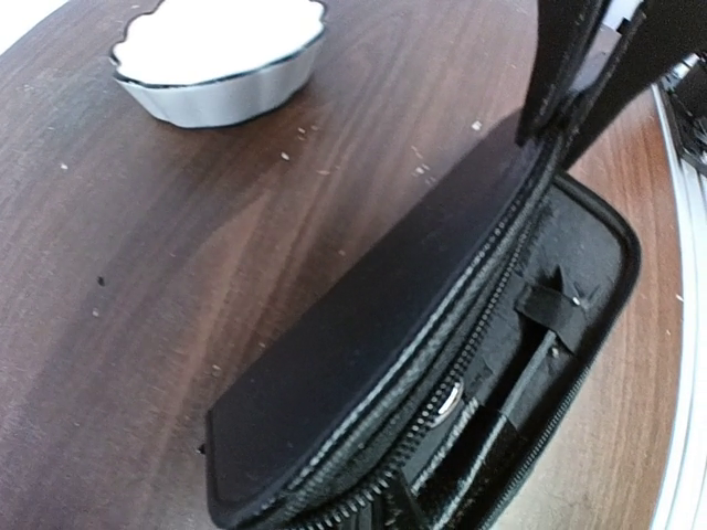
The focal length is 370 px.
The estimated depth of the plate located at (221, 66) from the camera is 0.158 meters.
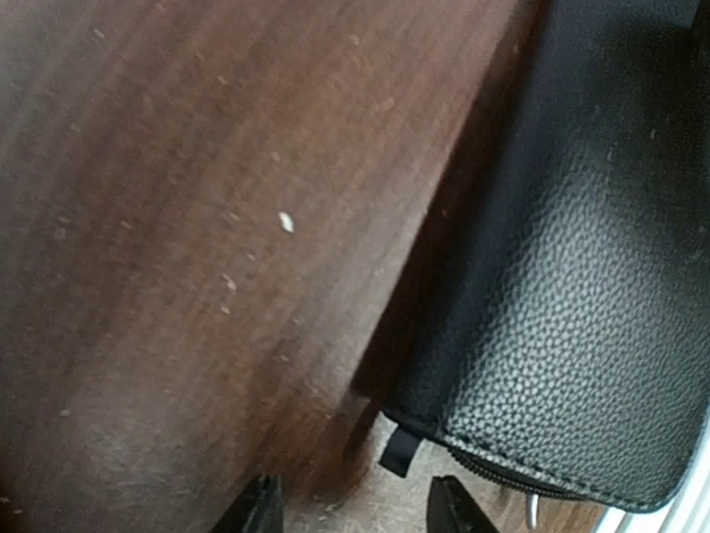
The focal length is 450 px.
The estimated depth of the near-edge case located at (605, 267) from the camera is 0.110 meters.
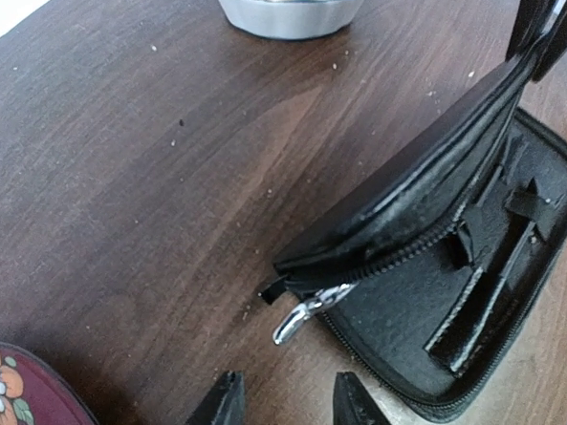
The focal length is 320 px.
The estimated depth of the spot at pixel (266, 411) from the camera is 0.132 meters.
